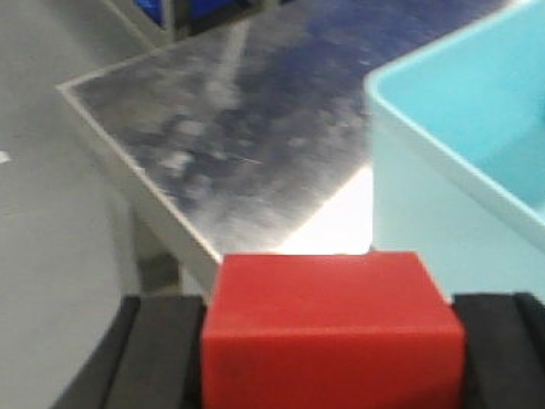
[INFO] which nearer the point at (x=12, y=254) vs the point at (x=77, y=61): the point at (x=12, y=254)
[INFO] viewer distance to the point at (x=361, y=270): 0.12 m
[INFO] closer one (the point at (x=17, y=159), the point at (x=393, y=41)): the point at (x=393, y=41)
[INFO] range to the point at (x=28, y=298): 1.32 m
